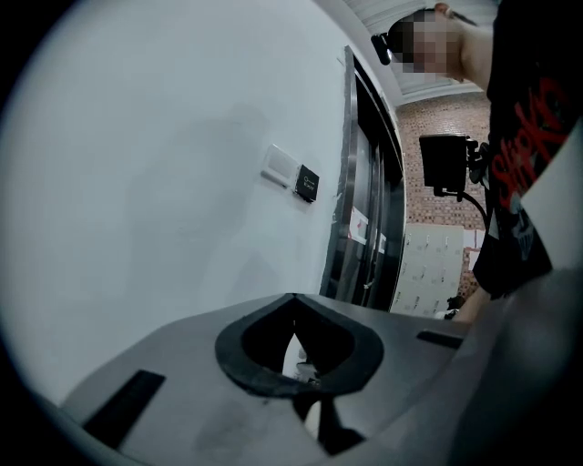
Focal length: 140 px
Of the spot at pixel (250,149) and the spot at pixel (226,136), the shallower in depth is the spot at pixel (226,136).
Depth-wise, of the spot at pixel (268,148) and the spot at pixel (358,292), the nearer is the spot at pixel (268,148).
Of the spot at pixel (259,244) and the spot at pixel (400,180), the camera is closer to the spot at pixel (259,244).
